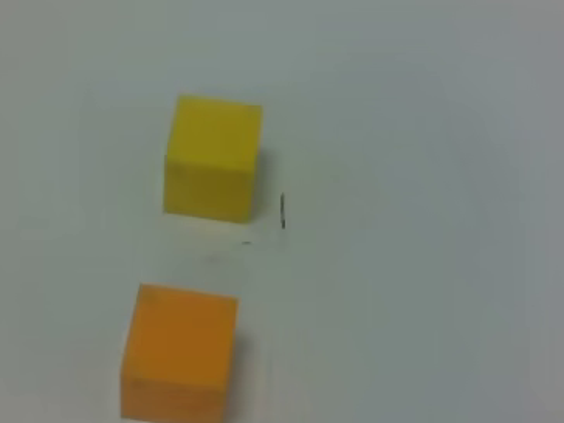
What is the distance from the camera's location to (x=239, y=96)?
0.51m

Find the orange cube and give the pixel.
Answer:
(178, 354)

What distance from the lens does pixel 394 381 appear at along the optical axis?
1.356 ft

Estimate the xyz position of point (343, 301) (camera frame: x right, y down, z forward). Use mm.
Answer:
(28, 41, 434)

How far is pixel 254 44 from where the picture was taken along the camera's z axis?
53.1 centimetres

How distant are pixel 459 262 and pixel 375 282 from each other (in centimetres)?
4.3

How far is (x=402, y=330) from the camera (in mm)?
429

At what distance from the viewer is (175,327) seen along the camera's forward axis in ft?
1.21

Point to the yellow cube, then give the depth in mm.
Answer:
(213, 157), 422 mm

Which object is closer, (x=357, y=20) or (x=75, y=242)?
(x=75, y=242)

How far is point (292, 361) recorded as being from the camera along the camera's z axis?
412 mm

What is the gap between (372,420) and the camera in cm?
40.1

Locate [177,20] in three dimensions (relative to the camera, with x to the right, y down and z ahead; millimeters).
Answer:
(-60, -109, 536)

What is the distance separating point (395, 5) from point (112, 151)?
20.1cm

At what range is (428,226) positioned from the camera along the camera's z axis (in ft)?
1.53

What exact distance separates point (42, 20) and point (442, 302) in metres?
0.27

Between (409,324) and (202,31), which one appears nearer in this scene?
(409,324)

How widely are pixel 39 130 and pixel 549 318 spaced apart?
263 mm

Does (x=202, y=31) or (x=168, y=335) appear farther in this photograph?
(x=202, y=31)
